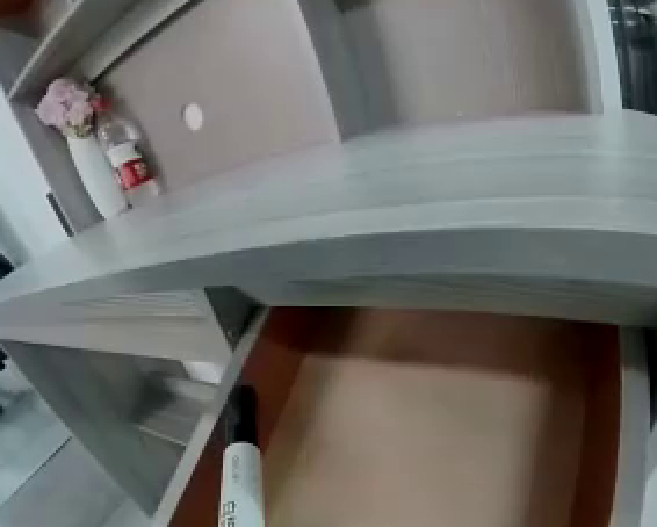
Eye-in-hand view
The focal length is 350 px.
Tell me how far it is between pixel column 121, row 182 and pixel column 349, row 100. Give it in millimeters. 487 mm
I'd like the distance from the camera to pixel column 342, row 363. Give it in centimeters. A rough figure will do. 22 cm
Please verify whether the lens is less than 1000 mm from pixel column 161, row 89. yes
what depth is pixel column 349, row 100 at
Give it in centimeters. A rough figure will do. 43 cm
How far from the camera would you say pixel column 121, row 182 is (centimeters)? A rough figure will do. 66 cm
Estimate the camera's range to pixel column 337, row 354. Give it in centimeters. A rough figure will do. 23 cm
